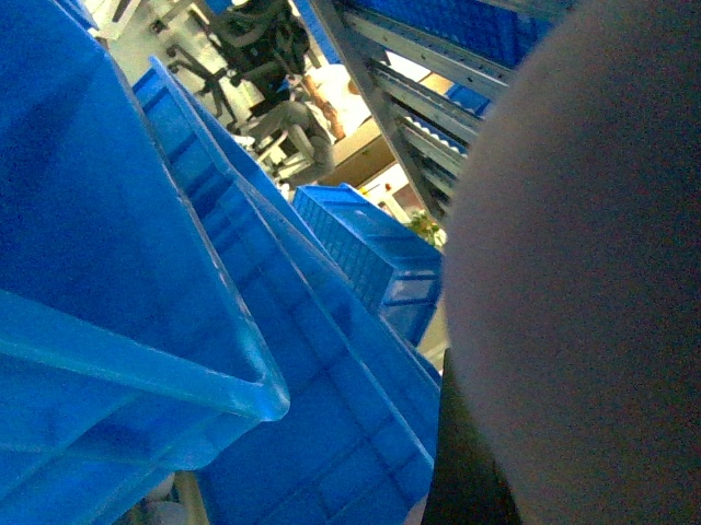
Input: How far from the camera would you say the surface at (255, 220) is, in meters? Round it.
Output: Its depth is about 0.50m.
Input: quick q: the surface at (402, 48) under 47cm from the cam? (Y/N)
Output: N
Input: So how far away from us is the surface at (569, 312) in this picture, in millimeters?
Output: Roughly 57mm from the viewpoint.
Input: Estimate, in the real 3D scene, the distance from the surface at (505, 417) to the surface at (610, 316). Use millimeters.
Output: Looks like 26mm.
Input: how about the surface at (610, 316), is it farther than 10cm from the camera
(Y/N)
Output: N
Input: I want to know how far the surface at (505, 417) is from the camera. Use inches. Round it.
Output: Approximately 3in.
